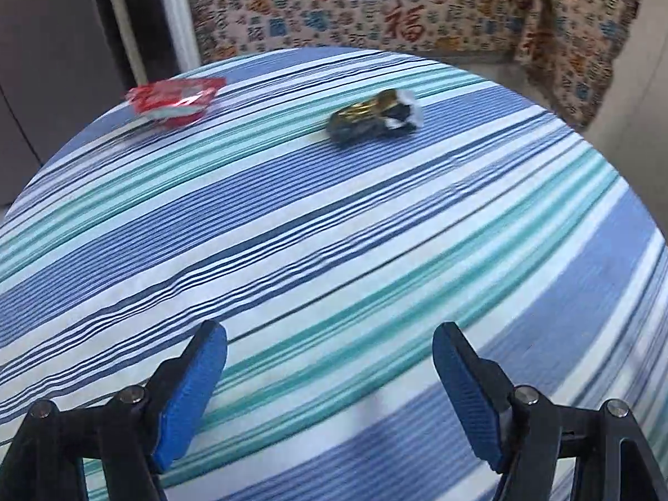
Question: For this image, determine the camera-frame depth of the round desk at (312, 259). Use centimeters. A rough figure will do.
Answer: 21 centimeters

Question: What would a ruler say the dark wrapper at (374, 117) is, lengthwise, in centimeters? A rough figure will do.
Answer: 8 centimeters

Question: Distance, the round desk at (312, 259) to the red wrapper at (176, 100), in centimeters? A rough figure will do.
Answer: 18 centimeters

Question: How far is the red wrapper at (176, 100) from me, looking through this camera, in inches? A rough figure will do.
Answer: 10 inches

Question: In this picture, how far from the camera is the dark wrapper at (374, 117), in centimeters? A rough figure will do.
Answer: 26 centimeters

